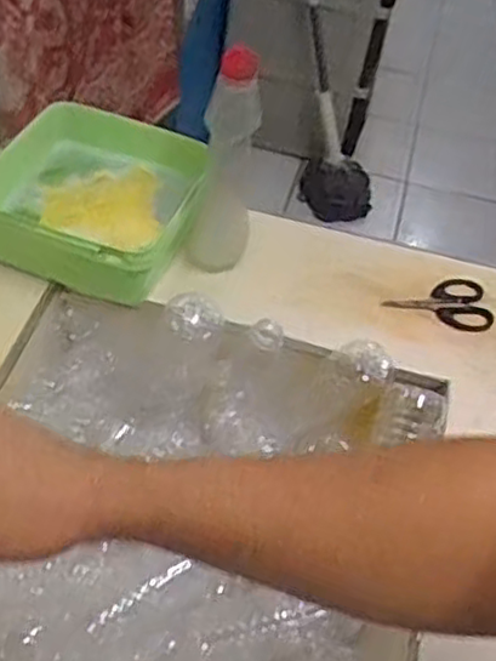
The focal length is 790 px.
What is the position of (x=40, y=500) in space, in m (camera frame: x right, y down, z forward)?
(-0.104, 0.085, 0.389)

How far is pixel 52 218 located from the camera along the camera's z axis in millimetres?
768

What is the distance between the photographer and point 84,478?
15.64 inches

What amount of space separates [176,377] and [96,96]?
68.8 centimetres

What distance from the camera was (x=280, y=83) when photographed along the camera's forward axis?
6.345ft

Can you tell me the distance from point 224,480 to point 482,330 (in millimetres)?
471

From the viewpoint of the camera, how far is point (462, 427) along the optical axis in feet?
2.408

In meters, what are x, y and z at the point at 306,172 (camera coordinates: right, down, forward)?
(0.150, -0.407, 2.094)

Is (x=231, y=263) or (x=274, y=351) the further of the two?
(x=231, y=263)

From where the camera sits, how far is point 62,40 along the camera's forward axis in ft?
3.685

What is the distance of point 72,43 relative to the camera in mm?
1168

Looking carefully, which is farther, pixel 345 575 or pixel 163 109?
pixel 163 109

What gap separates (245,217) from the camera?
2.664 feet

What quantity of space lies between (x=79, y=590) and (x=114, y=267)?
283 mm

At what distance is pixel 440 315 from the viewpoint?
80.2 cm

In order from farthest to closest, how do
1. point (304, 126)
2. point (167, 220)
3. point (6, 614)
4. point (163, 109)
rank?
1. point (304, 126)
2. point (163, 109)
3. point (167, 220)
4. point (6, 614)

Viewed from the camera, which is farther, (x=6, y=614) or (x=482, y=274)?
(x=482, y=274)

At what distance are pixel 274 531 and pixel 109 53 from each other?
3.686ft

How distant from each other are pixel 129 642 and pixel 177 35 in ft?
4.342

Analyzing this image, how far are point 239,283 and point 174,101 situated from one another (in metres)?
1.037

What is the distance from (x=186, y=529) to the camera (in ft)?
1.294

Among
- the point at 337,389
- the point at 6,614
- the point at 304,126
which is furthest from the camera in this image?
the point at 304,126

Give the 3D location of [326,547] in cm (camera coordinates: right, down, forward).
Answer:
(3.8, 10.6, 38.2)
